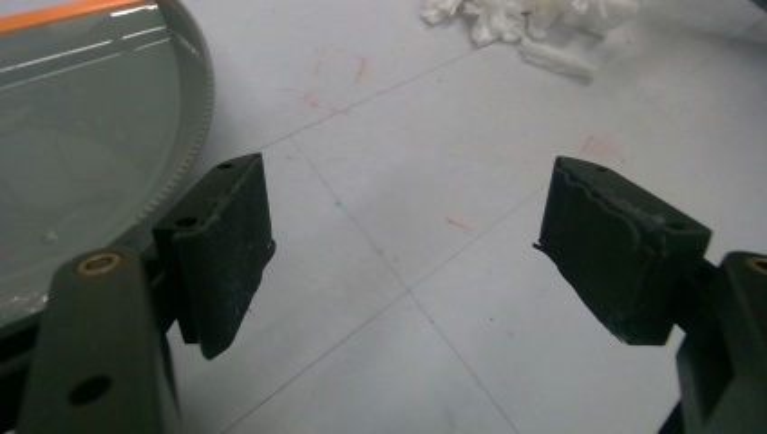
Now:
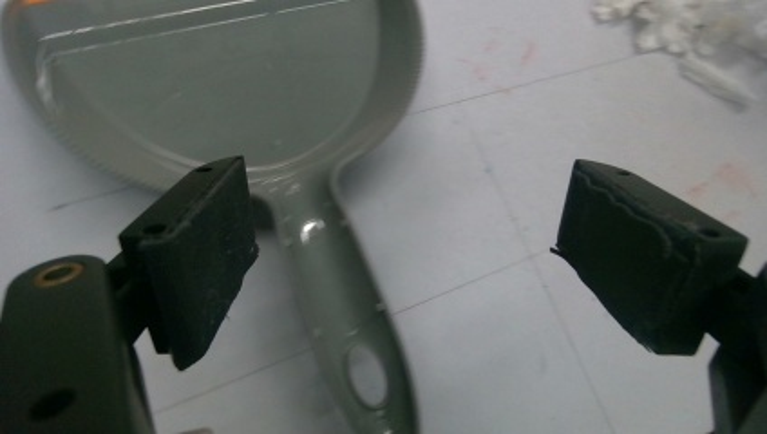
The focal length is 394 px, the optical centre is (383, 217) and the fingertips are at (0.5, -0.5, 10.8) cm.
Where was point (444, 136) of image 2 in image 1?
[278, 177]
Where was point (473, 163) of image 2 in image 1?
[318, 200]
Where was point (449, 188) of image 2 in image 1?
[294, 236]
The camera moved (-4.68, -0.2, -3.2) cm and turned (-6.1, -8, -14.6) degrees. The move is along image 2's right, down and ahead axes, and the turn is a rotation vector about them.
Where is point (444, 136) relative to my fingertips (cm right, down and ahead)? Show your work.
Match in image 1: (278, 177)
Lens distortion: small
With the camera's turn undone = (278, 177) rotated by (6.1, 8, 14.6) degrees = (352, 118)
Shift in x = 352 - 444 = -92 px
Pixels from centre = 352 - 383 = -31 px
Depth = (focal length · move right - pixels from centre · move ahead) / shift = (394 · (-4.68) - (-31) · (-3.2)) / (-92) = (-1843.92 - 99.2) / (-92) = -1943.12 / (-92) = 21.1 cm
Right of the camera = (x - centre x) · depth / focal length = (444 - 383) · 21.1 / 394 = 3.3 cm
Down from the camera = (y - centre y) · depth / focal length = (136 - 217) · 21.1 / 394 = -4.3 cm
From the fingertips = (right, down, depth) - fingertips = (3.3, -4.3, 21.1) - (0.5, -0.5, 10.8) = (2.8, -3.8, 10.3) cm
Between the fingers? no
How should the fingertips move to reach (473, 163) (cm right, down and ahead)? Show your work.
Match in image 1: (318, 200)
Lens distortion: small
With the camera's turn undone = (318, 200) rotated by (6.1, 8, 14.6) degrees = (384, 150)
Shift in x = 384 - 473 = -89 px
Pixels from centre = 384 - 383 = 1 px
Depth = (focal length · move right - pixels from centre · move ahead) / shift = (394 · (-4.68) - 1 · (-3.2)) / (-89) = (-1843.92 - (-3.2)) / (-89) = -1840.72 / (-89) = 20.7 cm
Right of the camera = (x - centre x) · depth / focal length = (473 - 383) · 20.7 / 394 = 4.7 cm
Down from the camera = (y - centre y) · depth / focal length = (163 - 217) · 20.7 / 394 = -2.8 cm
From the fingertips = (right, down, depth) - fingertips = (4.7, -2.8, 20.7) - (0.5, -0.5, 10.8) = (4.2, -2.3, 9.9) cm
Between the fingers? no
